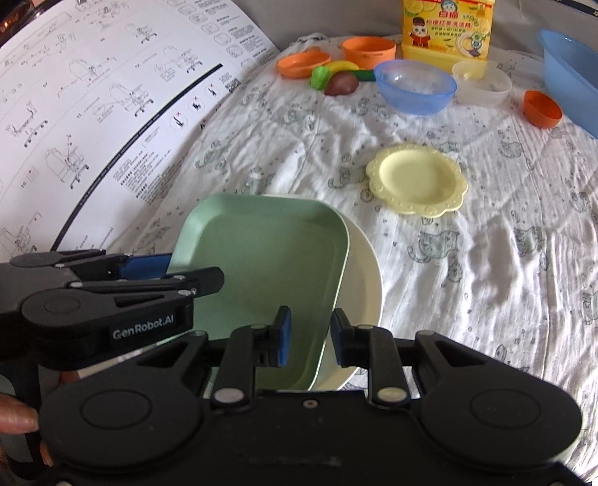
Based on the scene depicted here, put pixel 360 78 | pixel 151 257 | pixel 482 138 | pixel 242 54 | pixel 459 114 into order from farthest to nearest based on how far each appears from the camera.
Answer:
pixel 242 54, pixel 360 78, pixel 459 114, pixel 482 138, pixel 151 257

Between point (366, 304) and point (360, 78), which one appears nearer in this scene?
point (366, 304)

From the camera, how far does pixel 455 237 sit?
21.6 cm

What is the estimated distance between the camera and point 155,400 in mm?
48

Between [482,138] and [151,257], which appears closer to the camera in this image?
[151,257]

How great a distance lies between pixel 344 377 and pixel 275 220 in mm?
114

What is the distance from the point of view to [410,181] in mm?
251

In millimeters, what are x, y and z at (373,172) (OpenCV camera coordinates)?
(61, -71, 255)

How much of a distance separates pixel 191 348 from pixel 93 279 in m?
0.139

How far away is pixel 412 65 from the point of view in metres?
0.303

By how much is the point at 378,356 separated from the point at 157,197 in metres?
0.394

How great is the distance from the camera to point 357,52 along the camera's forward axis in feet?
1.173

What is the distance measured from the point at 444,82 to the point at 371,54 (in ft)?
0.445

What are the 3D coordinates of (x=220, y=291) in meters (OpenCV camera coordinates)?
(-0.061, 0.031, 0.184)

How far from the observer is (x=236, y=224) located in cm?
20.2

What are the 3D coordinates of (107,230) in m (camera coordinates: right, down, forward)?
(-0.287, -0.024, 0.318)

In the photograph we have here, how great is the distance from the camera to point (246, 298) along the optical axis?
0.581 ft

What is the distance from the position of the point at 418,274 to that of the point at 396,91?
0.205 metres

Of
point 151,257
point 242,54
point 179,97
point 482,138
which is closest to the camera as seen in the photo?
point 151,257

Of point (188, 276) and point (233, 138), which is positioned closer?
point (188, 276)

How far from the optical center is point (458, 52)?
0.312 m

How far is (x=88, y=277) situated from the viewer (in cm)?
14.7

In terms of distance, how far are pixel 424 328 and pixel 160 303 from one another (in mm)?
171
